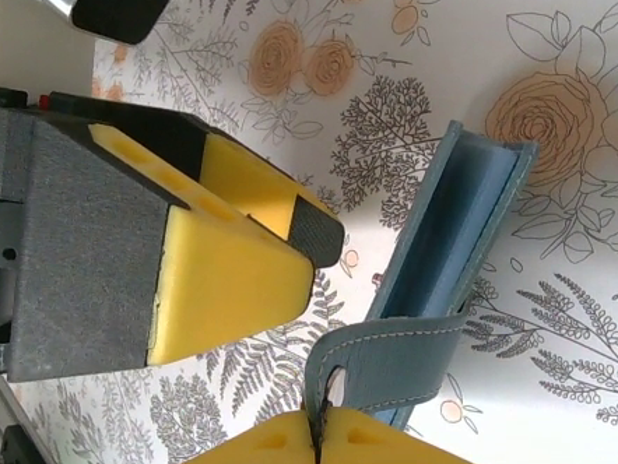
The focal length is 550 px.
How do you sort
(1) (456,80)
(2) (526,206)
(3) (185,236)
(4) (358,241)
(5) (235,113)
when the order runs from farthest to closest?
(5) (235,113) → (4) (358,241) → (1) (456,80) → (2) (526,206) → (3) (185,236)

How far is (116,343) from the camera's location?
11.6cm

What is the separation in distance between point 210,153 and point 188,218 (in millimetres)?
91

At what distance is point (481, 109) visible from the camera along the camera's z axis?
19.9cm

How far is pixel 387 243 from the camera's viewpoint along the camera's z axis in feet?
0.729

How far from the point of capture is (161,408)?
32.5 cm

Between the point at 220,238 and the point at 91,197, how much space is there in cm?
2.8

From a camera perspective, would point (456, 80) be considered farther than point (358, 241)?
No

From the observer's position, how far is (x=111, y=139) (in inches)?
4.93

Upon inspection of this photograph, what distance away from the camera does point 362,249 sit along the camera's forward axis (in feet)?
0.759

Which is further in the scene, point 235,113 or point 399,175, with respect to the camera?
point 235,113

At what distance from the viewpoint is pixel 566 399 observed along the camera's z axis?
6.71 inches

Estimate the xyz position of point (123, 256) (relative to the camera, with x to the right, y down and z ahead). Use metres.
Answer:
(-0.038, 0.005, 0.113)

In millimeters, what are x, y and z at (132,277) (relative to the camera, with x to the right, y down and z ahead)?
(-37, 9, 113)

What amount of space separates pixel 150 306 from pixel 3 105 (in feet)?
0.260

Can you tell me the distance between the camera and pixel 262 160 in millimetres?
201

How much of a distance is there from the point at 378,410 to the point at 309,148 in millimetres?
162

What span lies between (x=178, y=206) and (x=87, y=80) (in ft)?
0.284

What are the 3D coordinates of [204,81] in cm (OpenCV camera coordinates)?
(-6.2, -8.9, 32.2)

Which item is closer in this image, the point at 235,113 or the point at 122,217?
the point at 122,217

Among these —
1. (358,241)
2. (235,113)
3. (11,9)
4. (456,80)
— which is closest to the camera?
(11,9)

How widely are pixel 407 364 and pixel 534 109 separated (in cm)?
11.3

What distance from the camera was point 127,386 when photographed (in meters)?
0.353
